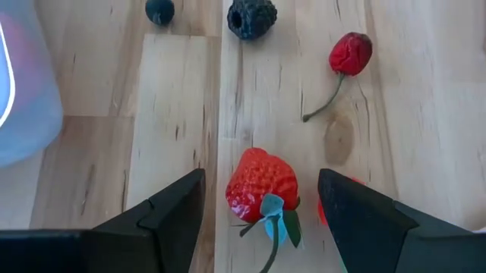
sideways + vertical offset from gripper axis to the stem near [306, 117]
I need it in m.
0.024 metres to the right and 0.020 metres up
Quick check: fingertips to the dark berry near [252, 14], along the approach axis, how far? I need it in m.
~0.042 metres
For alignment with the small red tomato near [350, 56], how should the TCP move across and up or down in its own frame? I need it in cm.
4.5 centimetres to the right and 5.2 centimetres up
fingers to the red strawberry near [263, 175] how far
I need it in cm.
~0.8 centimetres
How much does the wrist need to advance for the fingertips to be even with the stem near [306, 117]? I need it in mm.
~36 millimetres
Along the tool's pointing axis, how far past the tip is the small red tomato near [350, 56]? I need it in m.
~0.038 metres
